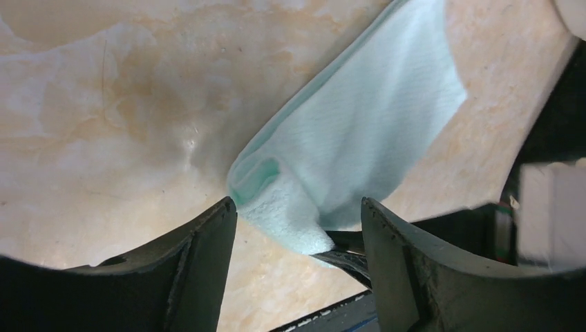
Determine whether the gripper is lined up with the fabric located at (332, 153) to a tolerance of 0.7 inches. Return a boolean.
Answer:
false
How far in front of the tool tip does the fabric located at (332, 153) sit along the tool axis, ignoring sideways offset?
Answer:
2.4 inches
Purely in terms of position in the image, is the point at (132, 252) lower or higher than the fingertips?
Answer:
lower
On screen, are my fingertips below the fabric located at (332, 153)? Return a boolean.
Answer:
true
